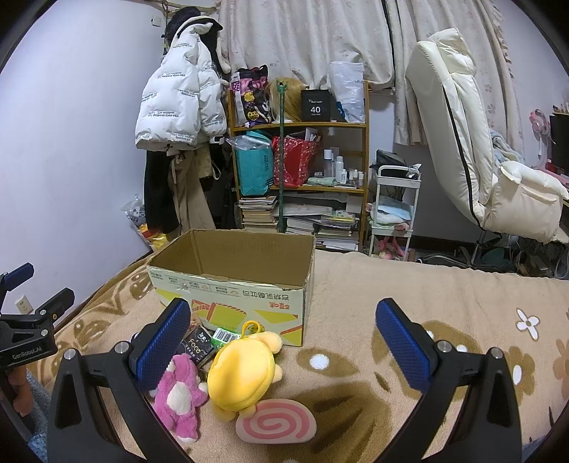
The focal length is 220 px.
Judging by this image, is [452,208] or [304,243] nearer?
[304,243]

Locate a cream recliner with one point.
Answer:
(480, 160)

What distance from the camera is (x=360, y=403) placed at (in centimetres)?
20.2

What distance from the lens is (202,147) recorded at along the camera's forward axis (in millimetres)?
1075

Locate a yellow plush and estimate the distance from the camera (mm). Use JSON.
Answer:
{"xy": [241, 374], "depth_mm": 179}

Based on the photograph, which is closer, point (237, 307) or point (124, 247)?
point (237, 307)

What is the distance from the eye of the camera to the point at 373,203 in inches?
38.75

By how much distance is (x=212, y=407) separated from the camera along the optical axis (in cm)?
17.6

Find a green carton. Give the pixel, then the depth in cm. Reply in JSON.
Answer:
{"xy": [223, 337], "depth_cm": 24.7}

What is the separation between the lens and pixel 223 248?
1.355ft

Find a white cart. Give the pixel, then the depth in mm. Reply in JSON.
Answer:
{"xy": [394, 214], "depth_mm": 899}

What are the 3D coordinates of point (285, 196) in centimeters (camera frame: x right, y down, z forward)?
(0.8, -21.4, 115.3)

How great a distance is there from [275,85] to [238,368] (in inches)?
45.63

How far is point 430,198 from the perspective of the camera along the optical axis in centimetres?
113.8

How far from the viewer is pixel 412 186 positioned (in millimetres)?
781

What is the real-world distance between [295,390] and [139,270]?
513mm

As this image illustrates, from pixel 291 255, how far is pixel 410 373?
0.33 meters

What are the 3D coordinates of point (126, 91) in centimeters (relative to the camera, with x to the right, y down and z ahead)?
(-94.6, -86.9, 84.2)

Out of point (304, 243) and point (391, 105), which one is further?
point (391, 105)

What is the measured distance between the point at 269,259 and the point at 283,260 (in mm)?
25

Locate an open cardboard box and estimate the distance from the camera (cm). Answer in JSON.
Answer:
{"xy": [230, 285], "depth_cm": 25.8}

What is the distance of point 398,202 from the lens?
39.04 inches

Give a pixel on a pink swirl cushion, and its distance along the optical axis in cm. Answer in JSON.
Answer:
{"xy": [275, 424], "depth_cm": 15.7}
